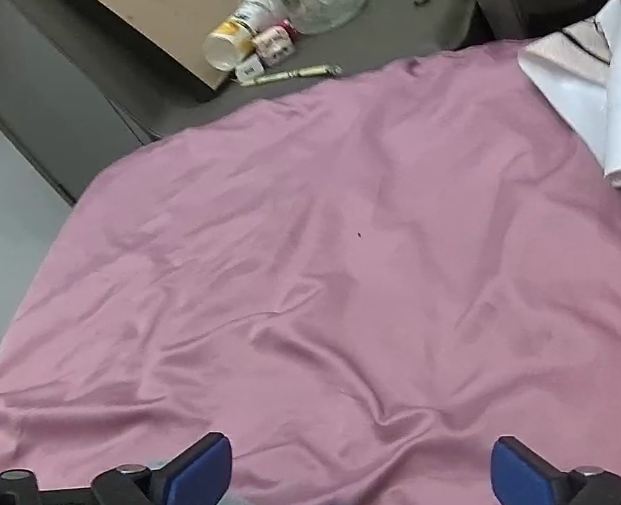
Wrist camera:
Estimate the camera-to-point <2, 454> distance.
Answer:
about 14.3 inches
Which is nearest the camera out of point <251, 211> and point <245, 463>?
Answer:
point <245, 463>
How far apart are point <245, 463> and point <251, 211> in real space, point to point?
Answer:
about 7.9 inches
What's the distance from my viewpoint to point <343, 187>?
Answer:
about 13.9 inches
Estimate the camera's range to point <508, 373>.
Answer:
about 8.2 inches
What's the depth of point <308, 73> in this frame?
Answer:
about 22.1 inches
